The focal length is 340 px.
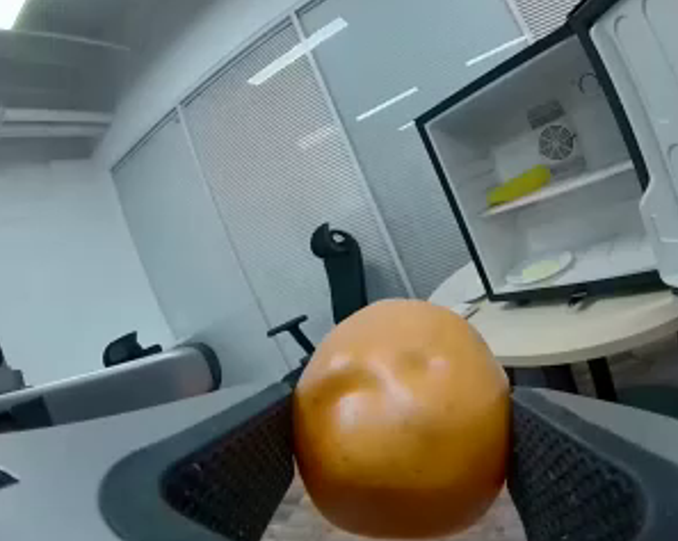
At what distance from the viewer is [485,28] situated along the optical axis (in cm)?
131.7

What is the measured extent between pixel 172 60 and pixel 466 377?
2.934 meters

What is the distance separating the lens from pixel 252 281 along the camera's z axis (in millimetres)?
2424

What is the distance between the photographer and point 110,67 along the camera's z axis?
2547mm

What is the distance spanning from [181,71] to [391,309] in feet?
9.160

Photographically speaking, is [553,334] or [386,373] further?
[553,334]

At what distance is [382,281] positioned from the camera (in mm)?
1977

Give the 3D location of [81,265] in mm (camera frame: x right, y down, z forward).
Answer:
(-2159, 14, 2635)

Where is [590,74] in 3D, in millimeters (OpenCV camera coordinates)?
(508, -398, 518)

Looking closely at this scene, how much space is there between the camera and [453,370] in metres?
0.084

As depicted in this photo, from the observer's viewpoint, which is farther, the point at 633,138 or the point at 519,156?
the point at 519,156

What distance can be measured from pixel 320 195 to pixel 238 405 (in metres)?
1.959

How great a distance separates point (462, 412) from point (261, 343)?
2616mm

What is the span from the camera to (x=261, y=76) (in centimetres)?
192.8

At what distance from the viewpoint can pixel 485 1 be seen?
1269mm

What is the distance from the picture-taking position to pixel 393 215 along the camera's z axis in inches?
72.17

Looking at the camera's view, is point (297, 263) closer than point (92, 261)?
Yes

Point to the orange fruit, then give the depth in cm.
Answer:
(400,418), 7.9 cm
